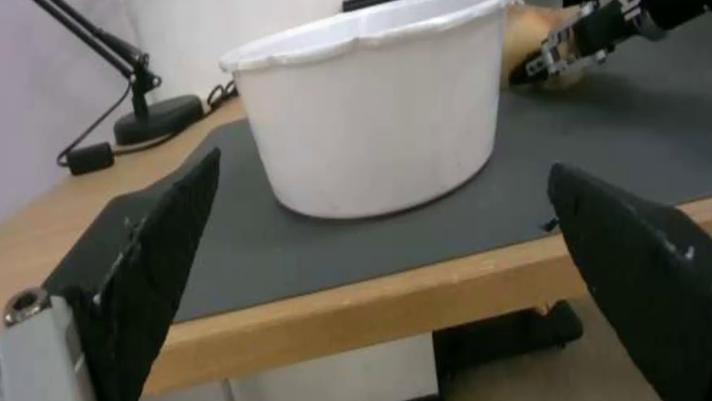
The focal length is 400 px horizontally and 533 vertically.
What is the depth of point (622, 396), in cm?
99.7
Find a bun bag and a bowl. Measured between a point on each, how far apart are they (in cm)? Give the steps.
Bun bag: pixel (534, 34), depth ≈ 40.7 cm
Bowl: pixel (377, 110), depth ≈ 24.4 cm
Difference across the image ≈ 18.7 cm
Depth difference = 40.7 - 24.4 = 16.3 cm
Total distance = √(difference across the image² + depth difference²) = √(18.7² + 16.3²) = 24.8 cm
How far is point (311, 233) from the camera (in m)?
0.286
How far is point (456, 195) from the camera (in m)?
0.285
